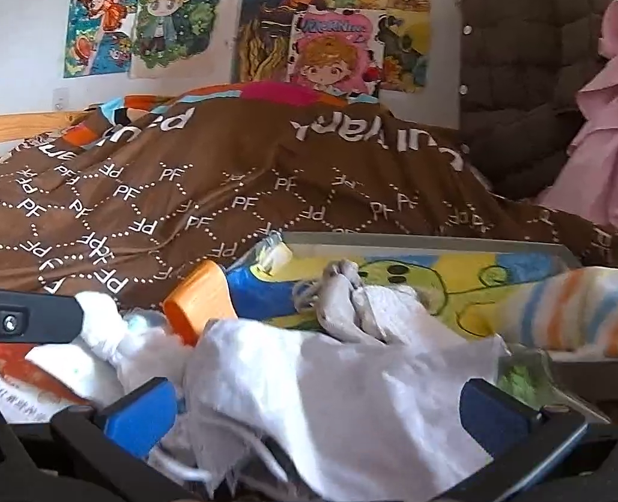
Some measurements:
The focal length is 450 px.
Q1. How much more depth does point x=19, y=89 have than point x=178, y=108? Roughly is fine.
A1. Roughly 41 centimeters.

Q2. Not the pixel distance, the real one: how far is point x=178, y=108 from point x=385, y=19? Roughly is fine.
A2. Roughly 66 centimeters.

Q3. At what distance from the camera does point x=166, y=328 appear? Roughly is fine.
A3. Roughly 26 centimeters.

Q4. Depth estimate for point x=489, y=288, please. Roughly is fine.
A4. Roughly 45 centimeters.

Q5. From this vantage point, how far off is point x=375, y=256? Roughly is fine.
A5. Roughly 53 centimeters.

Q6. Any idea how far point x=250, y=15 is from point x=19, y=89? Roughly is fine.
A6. Roughly 83 centimeters.

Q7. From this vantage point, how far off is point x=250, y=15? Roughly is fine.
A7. Roughly 113 centimeters.

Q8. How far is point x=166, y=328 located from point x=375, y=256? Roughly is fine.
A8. Roughly 32 centimeters.

